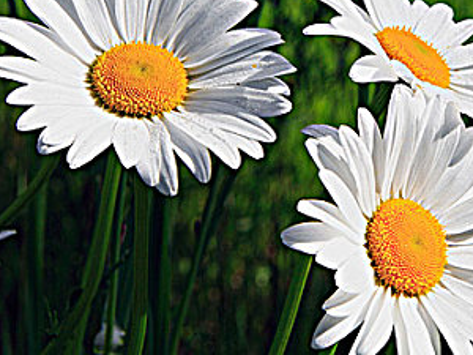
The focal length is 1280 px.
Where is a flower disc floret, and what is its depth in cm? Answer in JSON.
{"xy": [405, 246], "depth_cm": 21.3}
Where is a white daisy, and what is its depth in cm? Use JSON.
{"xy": [141, 67], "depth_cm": 21.6}
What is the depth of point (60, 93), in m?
0.205
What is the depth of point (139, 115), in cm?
21.1
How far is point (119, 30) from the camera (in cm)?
22.2
